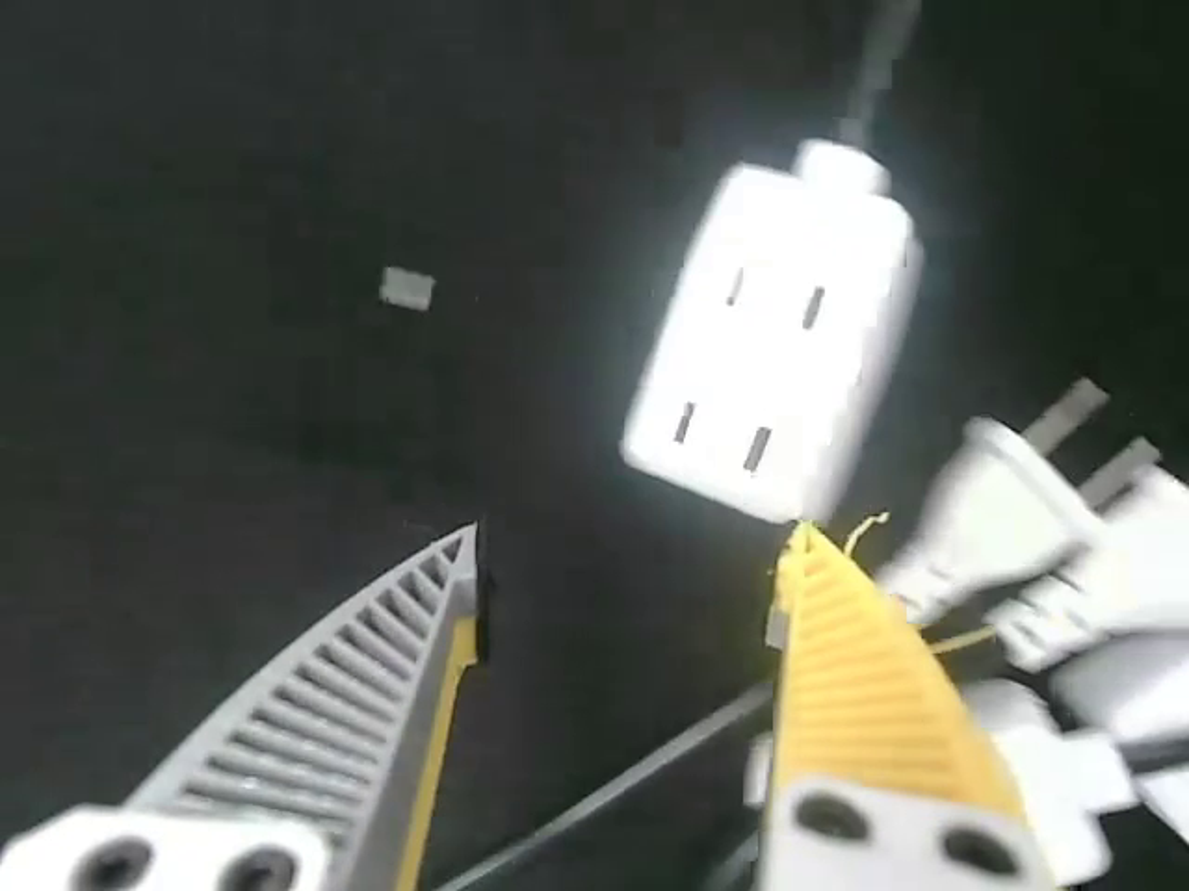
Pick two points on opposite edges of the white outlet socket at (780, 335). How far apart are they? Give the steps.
Physical size ≈ 5.5 cm
Opposite edges: (719, 502), (850, 147)
Size in the image = √((850 - 719)² + (502 - 147)²) = 378 px
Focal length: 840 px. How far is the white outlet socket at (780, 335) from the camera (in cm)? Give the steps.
Depth = focal length × physical size / size in the image = 840 × 5.5 / 378 = 12.2 cm
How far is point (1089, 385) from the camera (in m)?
0.14
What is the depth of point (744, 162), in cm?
13.8
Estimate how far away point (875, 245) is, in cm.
11.8
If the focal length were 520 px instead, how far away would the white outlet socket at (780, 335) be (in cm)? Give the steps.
Depth = focal length × physical size / size in the image = 520 × 5.5 / 378 = 7.6 cm
